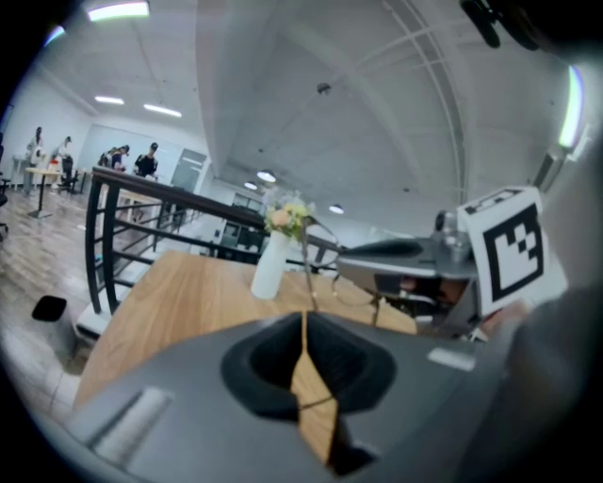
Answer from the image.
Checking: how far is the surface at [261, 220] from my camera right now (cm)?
77.9 cm.
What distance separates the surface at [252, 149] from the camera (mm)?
3902 mm.
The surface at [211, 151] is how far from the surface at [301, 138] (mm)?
2212 mm.
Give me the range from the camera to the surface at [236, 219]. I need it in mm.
712 mm.
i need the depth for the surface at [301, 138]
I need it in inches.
125.1 in.
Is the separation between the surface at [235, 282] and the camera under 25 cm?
No.
